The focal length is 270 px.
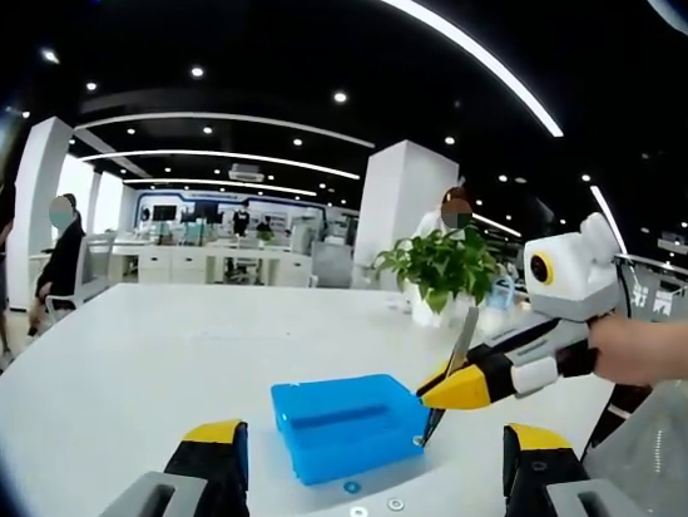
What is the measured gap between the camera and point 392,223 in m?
3.013

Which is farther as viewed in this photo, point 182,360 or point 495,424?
point 182,360

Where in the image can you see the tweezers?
(463, 338)

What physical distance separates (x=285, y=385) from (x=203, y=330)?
1.206 feet

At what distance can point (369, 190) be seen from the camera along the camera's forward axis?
364.0 cm

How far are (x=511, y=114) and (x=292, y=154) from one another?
3572mm

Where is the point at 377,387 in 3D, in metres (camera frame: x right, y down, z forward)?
(0.044, 0.178, 0.334)

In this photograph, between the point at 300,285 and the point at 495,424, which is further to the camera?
the point at 300,285

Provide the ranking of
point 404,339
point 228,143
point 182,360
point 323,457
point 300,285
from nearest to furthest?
point 323,457 < point 182,360 < point 404,339 < point 300,285 < point 228,143

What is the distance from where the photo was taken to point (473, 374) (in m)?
0.149

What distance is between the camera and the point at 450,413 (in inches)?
12.80

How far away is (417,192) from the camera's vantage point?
3.063 m

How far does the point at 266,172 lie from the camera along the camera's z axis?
16.234ft

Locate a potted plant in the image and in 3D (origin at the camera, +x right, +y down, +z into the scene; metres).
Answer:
(445,270), at (0.281, 0.029, 0.697)

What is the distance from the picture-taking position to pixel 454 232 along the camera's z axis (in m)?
0.786

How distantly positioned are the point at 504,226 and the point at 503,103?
2950 millimetres

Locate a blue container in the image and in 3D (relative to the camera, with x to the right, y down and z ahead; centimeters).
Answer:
(345, 423), at (-0.4, 20.8, 29.0)

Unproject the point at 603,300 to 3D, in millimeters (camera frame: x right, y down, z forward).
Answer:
(183, 21, 118)

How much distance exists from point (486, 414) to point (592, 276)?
0.306m

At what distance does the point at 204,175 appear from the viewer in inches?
188.56
